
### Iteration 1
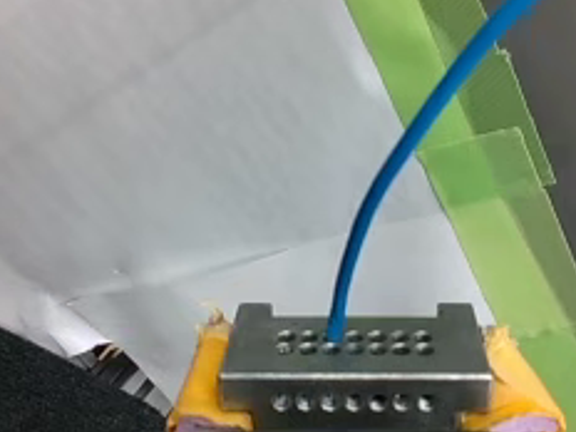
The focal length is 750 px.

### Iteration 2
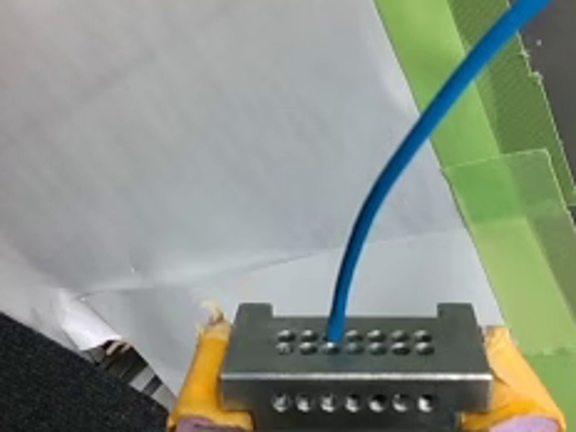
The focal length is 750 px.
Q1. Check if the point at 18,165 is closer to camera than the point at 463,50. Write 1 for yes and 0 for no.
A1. 0

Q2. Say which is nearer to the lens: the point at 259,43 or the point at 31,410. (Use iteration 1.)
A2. The point at 259,43

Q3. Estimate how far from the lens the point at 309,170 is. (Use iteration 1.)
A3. Approx. 30.1 cm

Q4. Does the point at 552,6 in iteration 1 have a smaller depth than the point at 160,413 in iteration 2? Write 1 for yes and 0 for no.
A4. 1

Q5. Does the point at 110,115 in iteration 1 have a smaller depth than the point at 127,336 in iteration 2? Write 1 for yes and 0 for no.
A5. 1

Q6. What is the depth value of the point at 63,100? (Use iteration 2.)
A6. Approx. 35.5 cm

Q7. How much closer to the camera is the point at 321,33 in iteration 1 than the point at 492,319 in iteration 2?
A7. 4.3 cm

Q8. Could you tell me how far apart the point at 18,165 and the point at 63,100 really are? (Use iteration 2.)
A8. Approx. 6.3 cm

